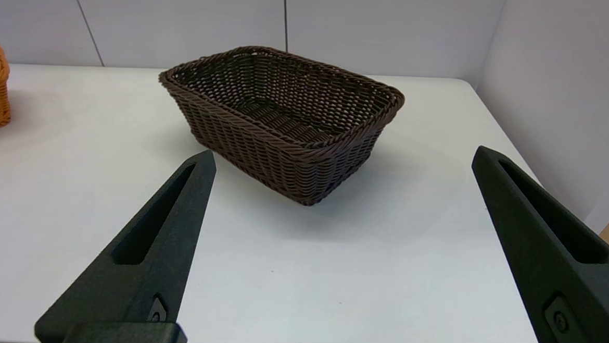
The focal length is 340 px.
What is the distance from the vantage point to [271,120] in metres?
0.527

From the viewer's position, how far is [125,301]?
0.067 m

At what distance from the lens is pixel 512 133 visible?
0.560 m

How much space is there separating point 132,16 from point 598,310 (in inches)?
31.44

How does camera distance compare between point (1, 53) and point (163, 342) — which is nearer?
point (163, 342)

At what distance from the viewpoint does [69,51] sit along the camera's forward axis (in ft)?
2.396

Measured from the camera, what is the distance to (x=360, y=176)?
43.5cm

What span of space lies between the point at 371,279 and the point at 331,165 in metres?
0.119

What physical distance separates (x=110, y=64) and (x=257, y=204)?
57.1 cm

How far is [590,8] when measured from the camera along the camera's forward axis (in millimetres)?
403

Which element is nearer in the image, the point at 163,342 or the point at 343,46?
the point at 163,342

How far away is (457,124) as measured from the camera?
0.536 metres

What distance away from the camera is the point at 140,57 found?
2.372 feet

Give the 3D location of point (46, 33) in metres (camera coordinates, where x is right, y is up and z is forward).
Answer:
(-0.537, 0.287, 0.709)

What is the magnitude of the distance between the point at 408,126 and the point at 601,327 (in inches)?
19.34

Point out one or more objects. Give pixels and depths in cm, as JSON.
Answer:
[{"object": "dark brown basket", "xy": [283, 121], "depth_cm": 52.7}]

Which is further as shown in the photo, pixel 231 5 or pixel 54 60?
pixel 54 60

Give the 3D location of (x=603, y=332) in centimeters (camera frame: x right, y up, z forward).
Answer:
(5.8, -3.1, 6.3)
